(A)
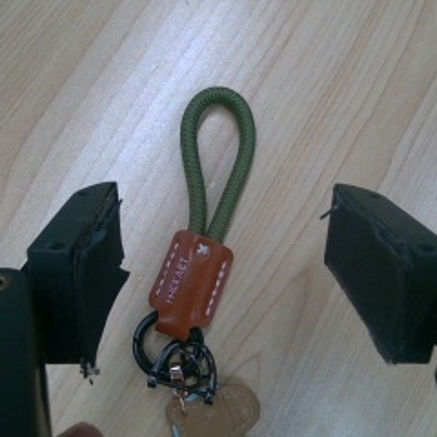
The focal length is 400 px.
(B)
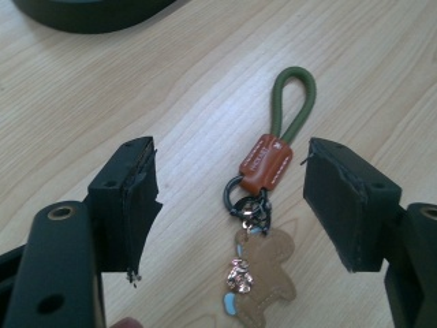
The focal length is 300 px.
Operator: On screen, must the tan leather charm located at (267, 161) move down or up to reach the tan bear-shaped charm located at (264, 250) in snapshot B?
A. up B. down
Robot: B. down
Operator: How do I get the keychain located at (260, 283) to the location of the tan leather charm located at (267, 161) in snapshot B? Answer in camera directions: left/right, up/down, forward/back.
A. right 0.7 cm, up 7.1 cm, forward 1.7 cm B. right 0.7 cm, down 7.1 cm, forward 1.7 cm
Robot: A. right 0.7 cm, up 7.1 cm, forward 1.7 cm
